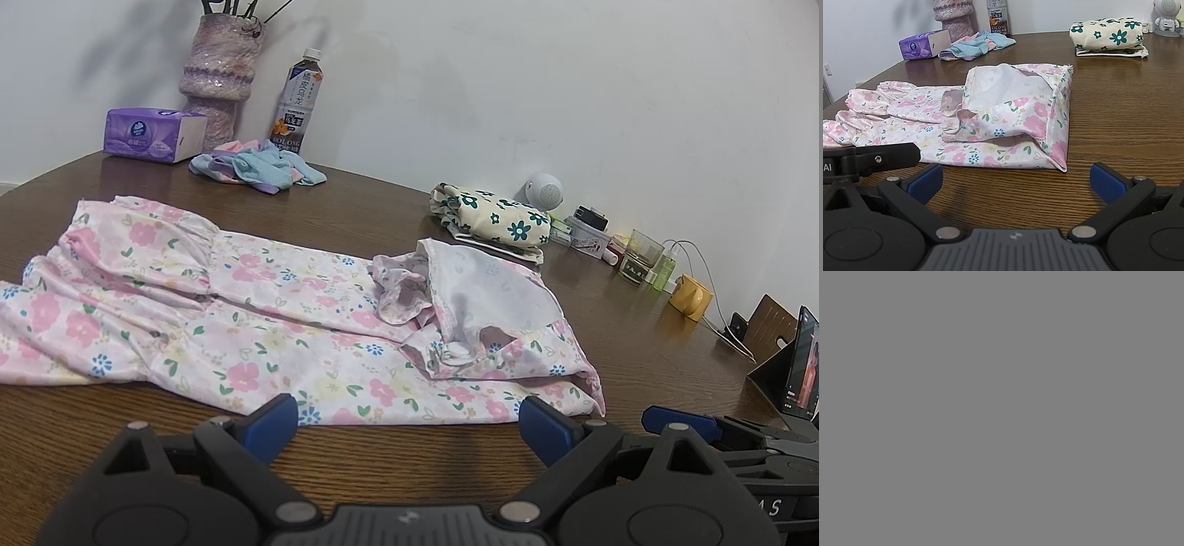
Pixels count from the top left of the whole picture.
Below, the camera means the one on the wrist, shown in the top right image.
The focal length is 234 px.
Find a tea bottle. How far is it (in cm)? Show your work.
Location: (997, 6)
Opposite edges: (986, 7), (1007, 5)
Size in the image = √((1007 - 986)² + (7 - 5)²) = 21 px
Real size ≈ 6.4 cm
Distance = focal length · real size / size in the image = 234 · 6.4 / 21 = 71.3 cm
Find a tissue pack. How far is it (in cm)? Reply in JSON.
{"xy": [923, 49], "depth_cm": 61.7}
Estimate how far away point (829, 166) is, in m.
0.116
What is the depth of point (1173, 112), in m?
0.230
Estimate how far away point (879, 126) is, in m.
0.269
